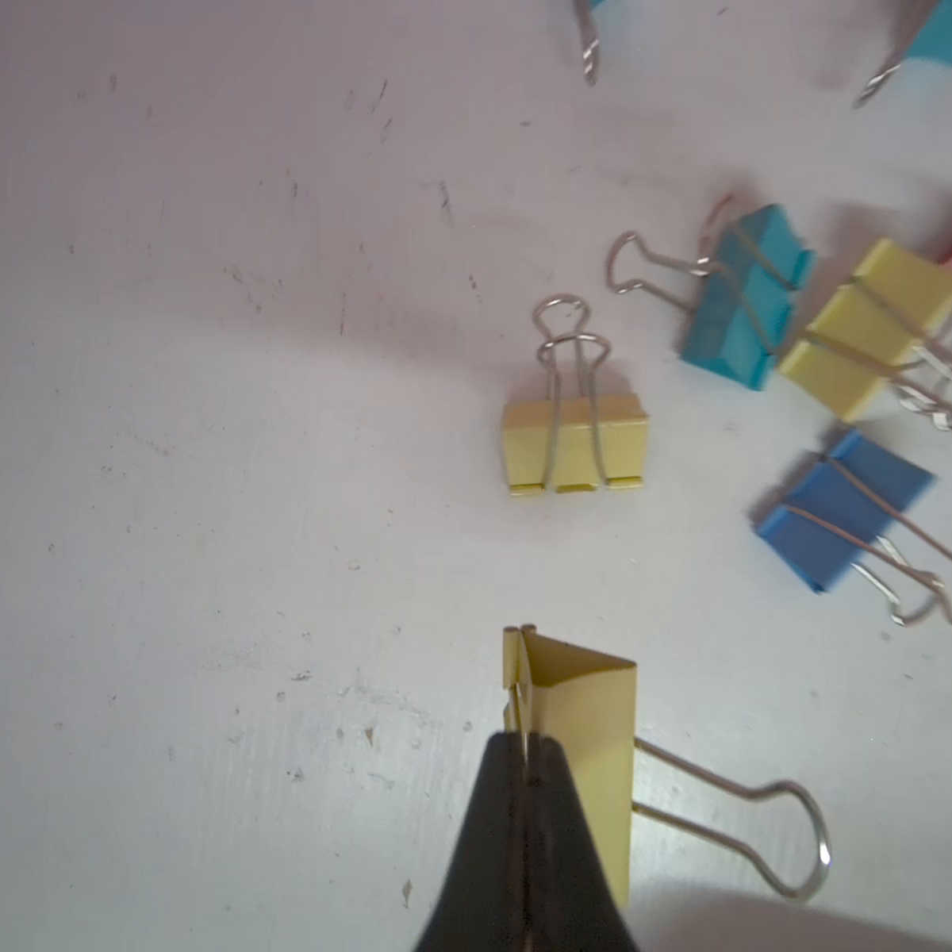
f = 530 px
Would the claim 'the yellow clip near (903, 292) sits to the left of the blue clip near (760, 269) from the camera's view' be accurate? no
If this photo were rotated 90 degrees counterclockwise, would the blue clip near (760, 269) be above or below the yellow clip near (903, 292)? below
